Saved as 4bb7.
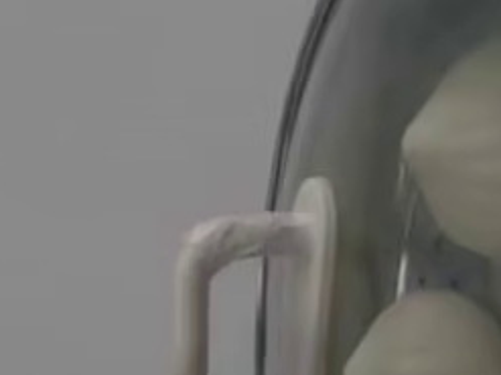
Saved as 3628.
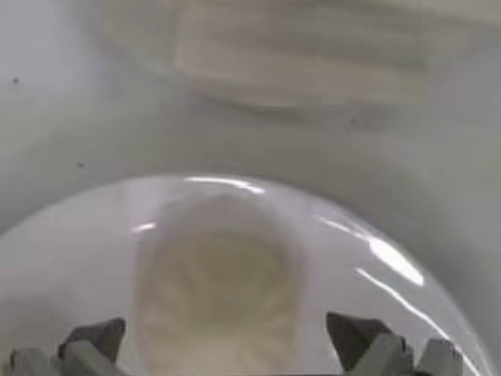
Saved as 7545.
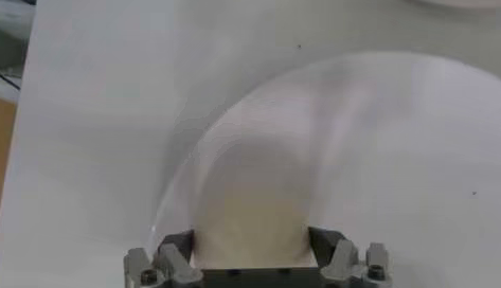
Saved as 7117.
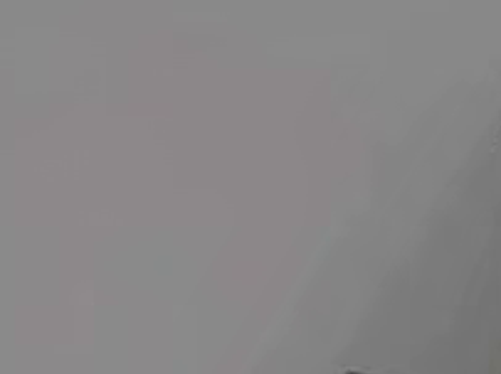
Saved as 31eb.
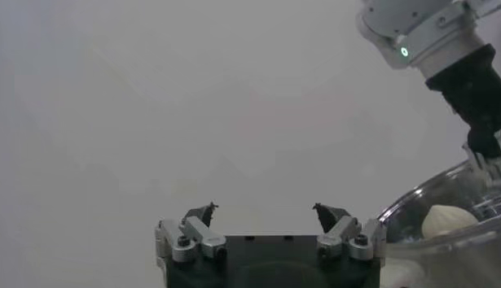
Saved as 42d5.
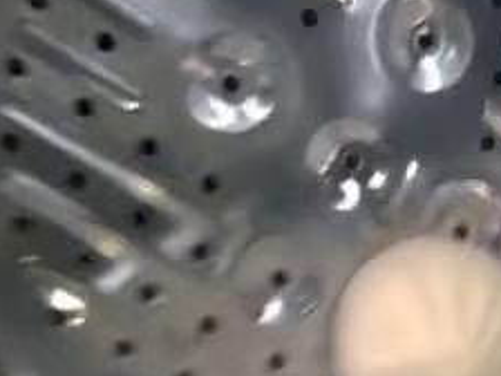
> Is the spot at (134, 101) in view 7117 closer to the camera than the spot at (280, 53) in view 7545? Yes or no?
No
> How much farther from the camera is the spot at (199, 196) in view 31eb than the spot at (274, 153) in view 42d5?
32.2 cm
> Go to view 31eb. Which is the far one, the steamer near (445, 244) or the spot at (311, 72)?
The spot at (311, 72)
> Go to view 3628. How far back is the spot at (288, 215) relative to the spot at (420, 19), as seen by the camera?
Around 16.3 cm
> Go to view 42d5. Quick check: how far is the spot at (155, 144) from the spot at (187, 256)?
Around 4.2 cm
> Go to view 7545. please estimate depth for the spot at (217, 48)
Around 26.1 cm
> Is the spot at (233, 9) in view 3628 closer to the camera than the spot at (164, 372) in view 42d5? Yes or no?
Yes
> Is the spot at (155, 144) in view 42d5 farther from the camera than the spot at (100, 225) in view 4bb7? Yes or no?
No
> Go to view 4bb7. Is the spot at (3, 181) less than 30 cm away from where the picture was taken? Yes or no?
No
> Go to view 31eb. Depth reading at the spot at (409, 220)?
Around 46.1 cm
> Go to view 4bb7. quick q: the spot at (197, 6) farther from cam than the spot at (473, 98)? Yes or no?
Yes
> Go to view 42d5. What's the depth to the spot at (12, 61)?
Around 28.0 cm
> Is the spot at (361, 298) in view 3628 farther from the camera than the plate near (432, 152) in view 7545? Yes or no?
Yes
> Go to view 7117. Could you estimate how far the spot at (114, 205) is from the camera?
Around 57.3 cm
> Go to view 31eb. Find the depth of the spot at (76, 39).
Around 61.9 cm
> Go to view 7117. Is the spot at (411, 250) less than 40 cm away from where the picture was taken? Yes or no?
No
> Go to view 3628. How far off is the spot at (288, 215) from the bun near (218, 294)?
Around 5.4 cm
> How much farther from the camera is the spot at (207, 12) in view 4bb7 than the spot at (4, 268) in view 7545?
29.9 cm
